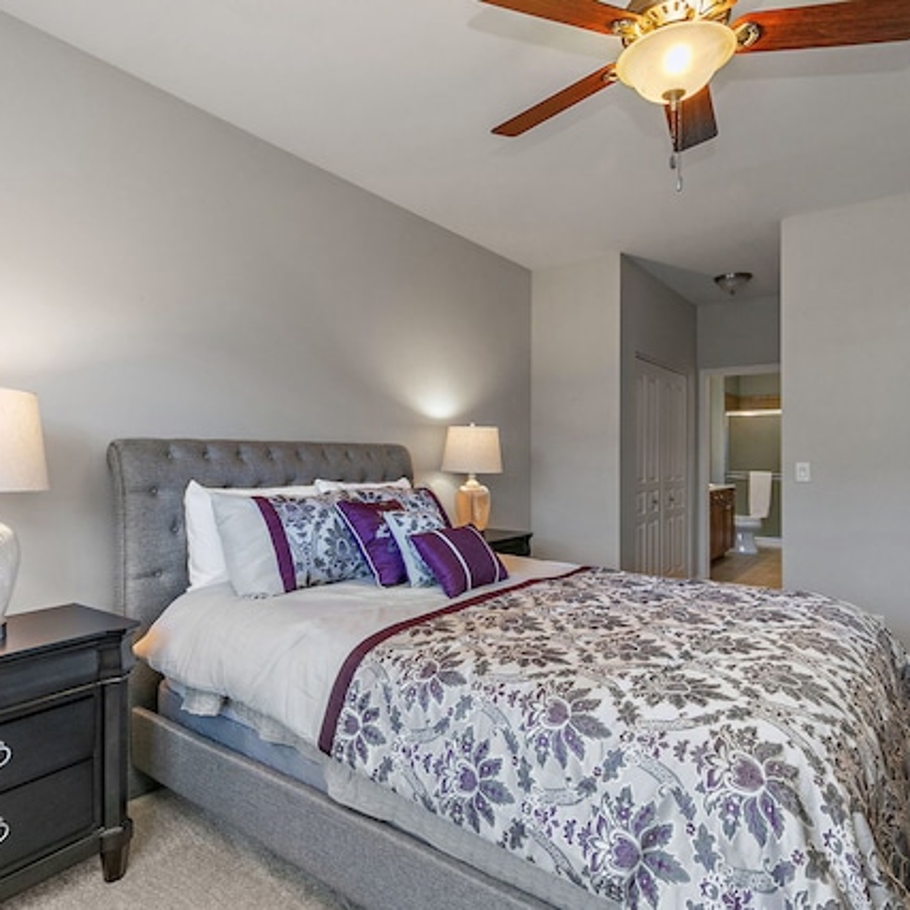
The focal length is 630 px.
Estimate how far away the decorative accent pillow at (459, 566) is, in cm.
229.1
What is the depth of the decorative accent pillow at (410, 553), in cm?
238.7
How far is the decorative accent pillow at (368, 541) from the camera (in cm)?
234.2
